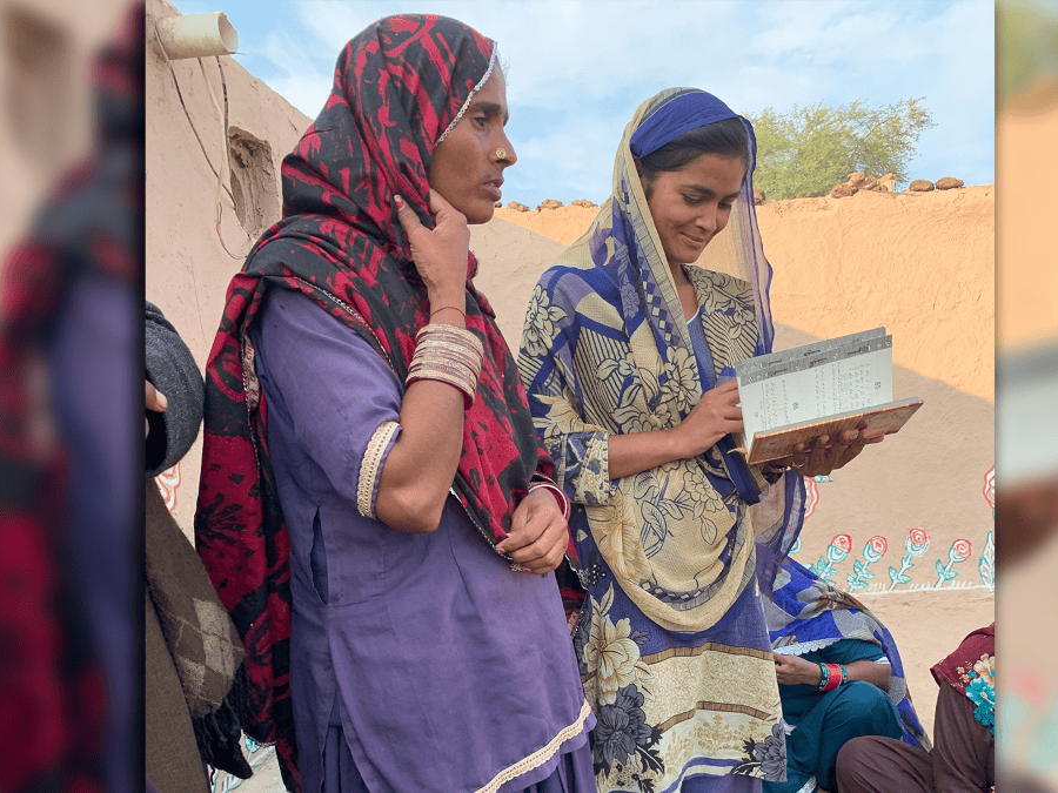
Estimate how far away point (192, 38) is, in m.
2.672
